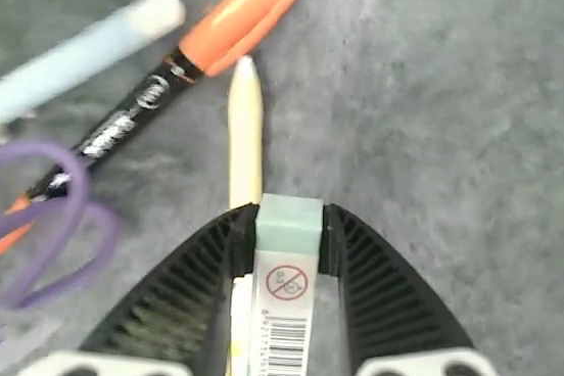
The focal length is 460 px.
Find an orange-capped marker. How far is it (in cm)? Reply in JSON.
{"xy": [165, 81], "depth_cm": 14.3}
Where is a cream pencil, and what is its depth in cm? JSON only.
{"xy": [246, 134], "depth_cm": 15.0}
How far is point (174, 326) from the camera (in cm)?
8.5
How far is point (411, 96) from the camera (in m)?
0.156
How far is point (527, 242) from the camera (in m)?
0.169
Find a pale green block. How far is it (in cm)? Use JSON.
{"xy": [287, 231], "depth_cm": 11.9}
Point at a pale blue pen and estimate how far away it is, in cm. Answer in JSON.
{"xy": [81, 63], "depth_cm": 14.3}
